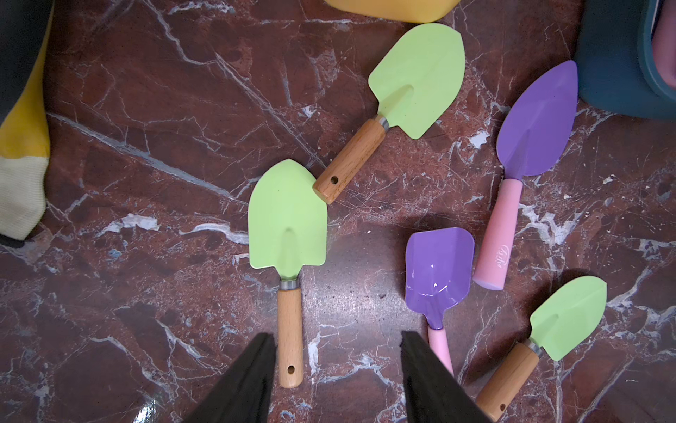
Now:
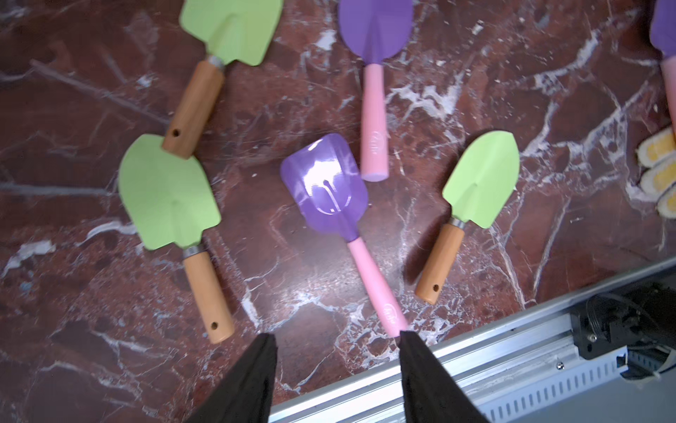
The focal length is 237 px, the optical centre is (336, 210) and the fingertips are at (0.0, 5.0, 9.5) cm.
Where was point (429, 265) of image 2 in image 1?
[496, 379]
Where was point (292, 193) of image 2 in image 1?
[405, 266]
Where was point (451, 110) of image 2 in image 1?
[561, 241]
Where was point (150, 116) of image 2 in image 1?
[299, 143]
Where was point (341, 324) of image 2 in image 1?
[390, 400]
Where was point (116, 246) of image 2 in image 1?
[216, 248]
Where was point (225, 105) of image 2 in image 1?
[370, 161]
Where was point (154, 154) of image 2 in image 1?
[293, 182]
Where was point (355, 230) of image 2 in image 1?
[441, 319]
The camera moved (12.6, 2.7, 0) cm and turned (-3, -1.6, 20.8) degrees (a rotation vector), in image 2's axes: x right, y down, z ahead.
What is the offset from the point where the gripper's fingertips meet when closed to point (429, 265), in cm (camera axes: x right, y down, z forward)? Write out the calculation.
Match in image 1: (496, 379)
Lens distortion: small
With the camera's turn undone = (496, 379) rotated by (3, 1.6, -20.8) degrees = (548, 297)
Shift in x = 548 - 429 = 119 px
Pixels from centre = 548 - 336 = 212 px
Depth = (focal length · move right - pixels from centre · move ahead) / shift = (237 · 12.6 - 212 · 0) / 119 = (2986.2 - 0) / 119 = 2986.2 / 119 = 25.1 cm
Right of the camera ≈ 9.8 cm
Down from the camera ≈ 5.5 cm
Offset = (right, down, depth) - fingertips = (9.8, 5.5, 25.1) - (0.0, 5.0, 9.5) = (9.8, 0.5, 15.6) cm
Between the fingers? no
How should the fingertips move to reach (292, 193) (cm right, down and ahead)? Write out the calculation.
Match in image 1: (405, 266)
Lens distortion: small
With the camera's turn undone = (405, 266) rotated by (3, 1.6, -20.8) degrees = (425, 225)
Shift in x = 425 - 292 = 133 px
Pixels from centre = 425 - 336 = 89 px
Depth = (focal length · move right - pixels from centre · move ahead) / shift = (237 · 12.6 - 89 · 0) / 133 = (2986.2 - 0) / 133 = 2986.2 / 133 = 22.5 cm
Right of the camera = (x - centre x) · depth / focal length = (292 - 336) · 22.5 / 237 = -4.2 cm
Down from the camera = (y - centre y) · depth / focal length = (193 - 210) · 22.5 / 237 = -1.6 cm
Offset = (right, down, depth) - fingertips = (-4.2, -1.6, 22.5) - (0.0, 5.0, 9.5) = (-4.2, -6.6, 13.0) cm
Between the fingers? no
